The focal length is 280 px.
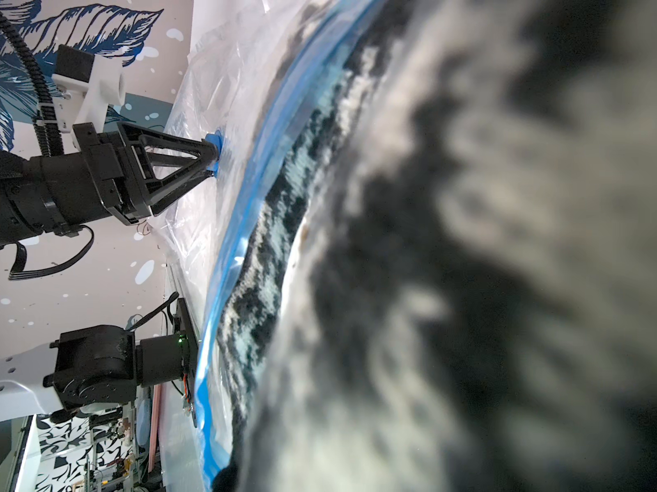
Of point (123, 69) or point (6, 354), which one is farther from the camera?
point (6, 354)

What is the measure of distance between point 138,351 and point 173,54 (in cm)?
47.6

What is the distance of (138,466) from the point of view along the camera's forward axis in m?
0.710

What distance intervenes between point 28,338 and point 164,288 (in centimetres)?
26.0

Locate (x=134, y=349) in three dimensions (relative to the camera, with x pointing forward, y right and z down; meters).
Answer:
(0.372, -0.266, 0.132)

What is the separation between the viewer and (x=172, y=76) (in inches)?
19.93

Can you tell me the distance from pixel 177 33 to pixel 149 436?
824 mm

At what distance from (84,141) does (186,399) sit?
335mm

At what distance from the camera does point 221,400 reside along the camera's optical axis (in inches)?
3.94

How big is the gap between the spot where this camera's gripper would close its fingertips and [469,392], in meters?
0.054

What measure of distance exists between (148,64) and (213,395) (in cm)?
58.7

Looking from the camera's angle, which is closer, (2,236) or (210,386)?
(210,386)

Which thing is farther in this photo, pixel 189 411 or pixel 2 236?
pixel 189 411

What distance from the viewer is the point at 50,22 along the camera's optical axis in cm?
40.2

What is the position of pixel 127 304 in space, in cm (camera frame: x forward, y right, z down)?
(64.0, -47.3, 12.8)

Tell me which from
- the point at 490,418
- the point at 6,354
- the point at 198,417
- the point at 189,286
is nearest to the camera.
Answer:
the point at 490,418

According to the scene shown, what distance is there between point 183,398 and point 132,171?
1.248ft

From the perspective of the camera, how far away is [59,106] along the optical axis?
0.672ft

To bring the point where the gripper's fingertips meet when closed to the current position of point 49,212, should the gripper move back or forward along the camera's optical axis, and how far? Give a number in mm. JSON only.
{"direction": "forward", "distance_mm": 97}

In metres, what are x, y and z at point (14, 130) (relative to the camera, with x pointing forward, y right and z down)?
(0.425, -0.499, -0.171)

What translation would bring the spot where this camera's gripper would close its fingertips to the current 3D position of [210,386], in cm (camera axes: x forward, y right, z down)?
(1.2, -4.5, 0.1)

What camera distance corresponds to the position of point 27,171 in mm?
186

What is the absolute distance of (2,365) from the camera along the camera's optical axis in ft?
0.945

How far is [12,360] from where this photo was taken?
0.966ft

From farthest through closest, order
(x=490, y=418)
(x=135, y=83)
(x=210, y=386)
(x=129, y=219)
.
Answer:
(x=135, y=83) > (x=129, y=219) > (x=210, y=386) > (x=490, y=418)

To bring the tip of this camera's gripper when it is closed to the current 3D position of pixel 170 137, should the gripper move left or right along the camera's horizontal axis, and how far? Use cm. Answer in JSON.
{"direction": "left", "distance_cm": 13.2}

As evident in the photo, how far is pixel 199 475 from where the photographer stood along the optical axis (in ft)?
0.274
